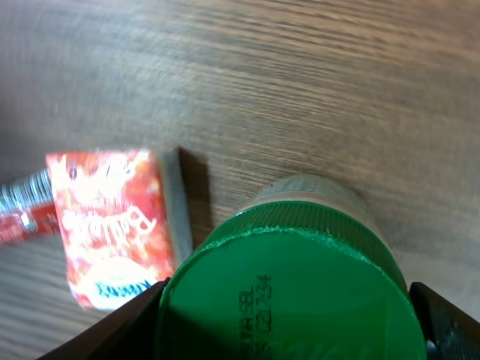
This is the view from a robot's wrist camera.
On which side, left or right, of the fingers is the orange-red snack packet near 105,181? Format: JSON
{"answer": "left"}
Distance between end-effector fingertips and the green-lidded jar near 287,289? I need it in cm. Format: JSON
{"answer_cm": 2.4}
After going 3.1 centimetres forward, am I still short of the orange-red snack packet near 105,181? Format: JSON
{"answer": true}
